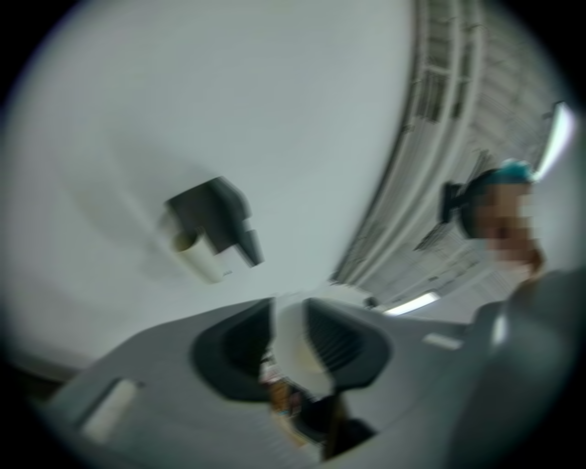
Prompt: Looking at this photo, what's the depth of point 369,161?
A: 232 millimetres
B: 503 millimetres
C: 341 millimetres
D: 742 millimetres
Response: D

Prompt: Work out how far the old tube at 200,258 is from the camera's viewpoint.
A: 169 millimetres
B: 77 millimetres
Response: A

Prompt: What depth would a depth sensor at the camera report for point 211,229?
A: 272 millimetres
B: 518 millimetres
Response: A

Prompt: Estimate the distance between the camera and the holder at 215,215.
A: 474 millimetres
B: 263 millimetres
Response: B

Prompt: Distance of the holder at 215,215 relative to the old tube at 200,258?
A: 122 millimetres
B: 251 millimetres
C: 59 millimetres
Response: A

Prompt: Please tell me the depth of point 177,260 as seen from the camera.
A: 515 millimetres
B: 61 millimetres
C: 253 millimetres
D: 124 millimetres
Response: C

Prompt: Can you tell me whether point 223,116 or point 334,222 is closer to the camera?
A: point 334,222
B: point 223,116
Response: B

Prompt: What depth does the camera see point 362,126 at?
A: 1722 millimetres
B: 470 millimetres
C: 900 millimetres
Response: B

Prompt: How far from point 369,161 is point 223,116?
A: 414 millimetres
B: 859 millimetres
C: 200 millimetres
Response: B

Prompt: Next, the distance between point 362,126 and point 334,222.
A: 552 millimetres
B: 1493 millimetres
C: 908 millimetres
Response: A

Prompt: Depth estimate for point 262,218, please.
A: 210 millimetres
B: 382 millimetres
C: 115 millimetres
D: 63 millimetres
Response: B

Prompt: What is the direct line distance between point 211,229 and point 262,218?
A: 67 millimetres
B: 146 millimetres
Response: B

